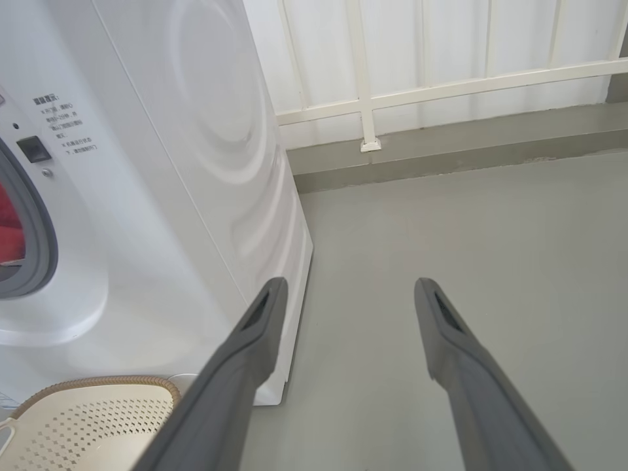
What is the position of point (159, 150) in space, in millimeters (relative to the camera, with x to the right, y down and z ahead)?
(-141, -78, 304)

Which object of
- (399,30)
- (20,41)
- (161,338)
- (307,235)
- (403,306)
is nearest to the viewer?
(20,41)

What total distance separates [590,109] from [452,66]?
0.480 m

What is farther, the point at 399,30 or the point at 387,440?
the point at 399,30

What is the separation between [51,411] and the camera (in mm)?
504

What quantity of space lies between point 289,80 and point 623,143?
1.033 m

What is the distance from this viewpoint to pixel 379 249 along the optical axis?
0.772m

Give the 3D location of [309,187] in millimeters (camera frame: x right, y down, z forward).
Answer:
(-14, -159, 1066)

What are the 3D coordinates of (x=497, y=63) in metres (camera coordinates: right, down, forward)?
(0.570, -0.537, 0.944)

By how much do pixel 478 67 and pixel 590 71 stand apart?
1.025 feet

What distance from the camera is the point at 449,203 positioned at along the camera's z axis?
0.847 metres

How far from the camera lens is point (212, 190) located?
0.383 metres

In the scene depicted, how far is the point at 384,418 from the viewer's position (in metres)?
0.463

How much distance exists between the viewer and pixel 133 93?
0.910 ft

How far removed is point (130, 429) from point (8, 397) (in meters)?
0.261

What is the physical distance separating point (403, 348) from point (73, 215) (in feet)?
1.627

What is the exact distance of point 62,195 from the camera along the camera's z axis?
1.042ft

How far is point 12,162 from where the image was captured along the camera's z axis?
30.6 cm

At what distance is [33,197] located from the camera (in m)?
0.327

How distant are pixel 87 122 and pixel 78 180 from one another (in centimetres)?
6.0

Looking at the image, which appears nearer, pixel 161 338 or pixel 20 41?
pixel 20 41

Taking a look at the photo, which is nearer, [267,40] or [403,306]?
[403,306]

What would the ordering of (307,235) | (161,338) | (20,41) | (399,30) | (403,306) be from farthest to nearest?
(399,30) > (307,235) > (403,306) > (161,338) > (20,41)
